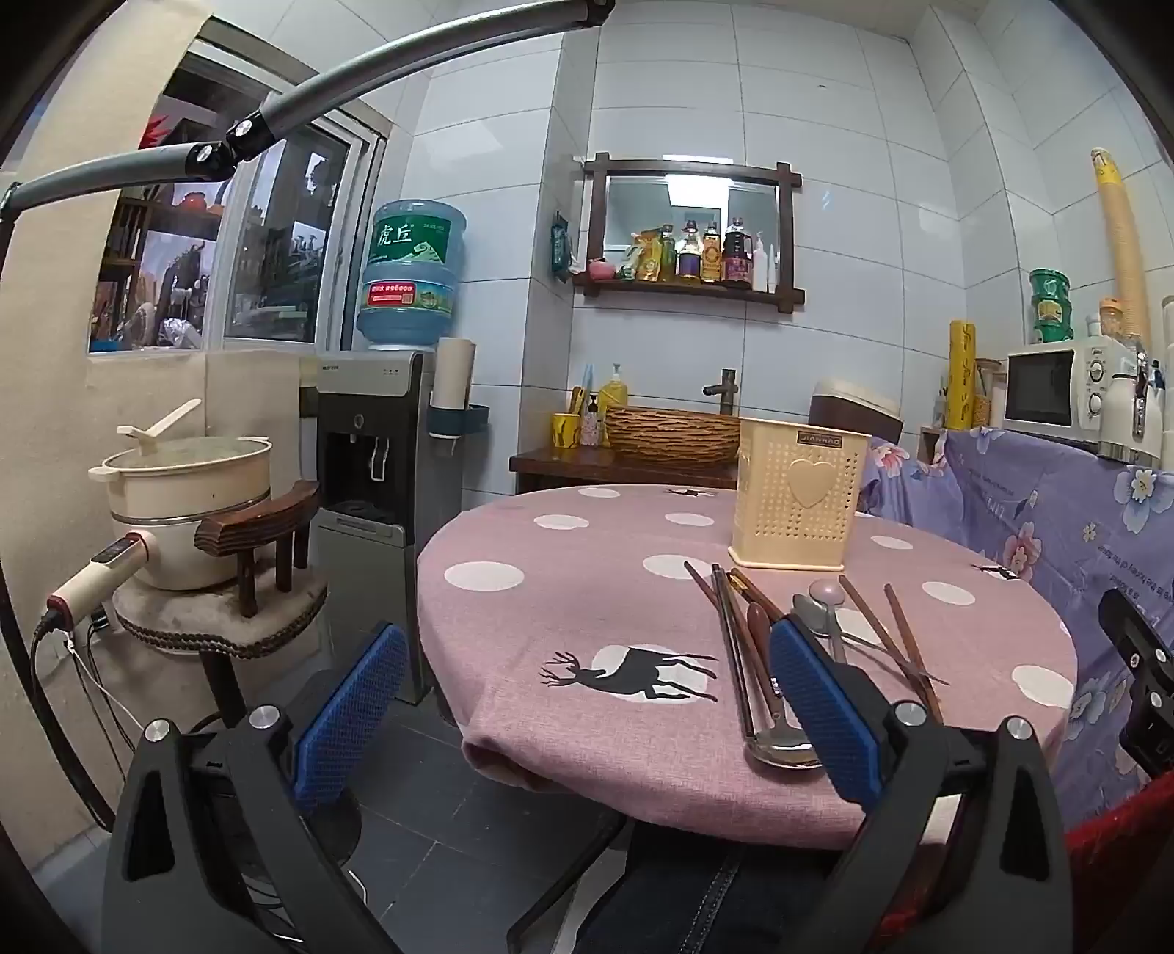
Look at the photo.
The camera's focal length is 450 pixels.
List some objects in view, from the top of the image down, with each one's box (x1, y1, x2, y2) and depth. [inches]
1. blue water bottle: [356, 200, 467, 348]; 37.6 in
2. yellow pump bottle: [597, 363, 628, 447]; 57.3 in
3. woven basin: [606, 406, 740, 466]; 42.5 in
4. yellow cup: [552, 412, 580, 448]; 54.8 in
5. beige plastic utensil holder: [729, 418, 869, 572]; 17.1 in
6. metal spoon: [747, 603, 821, 770]; 6.9 in

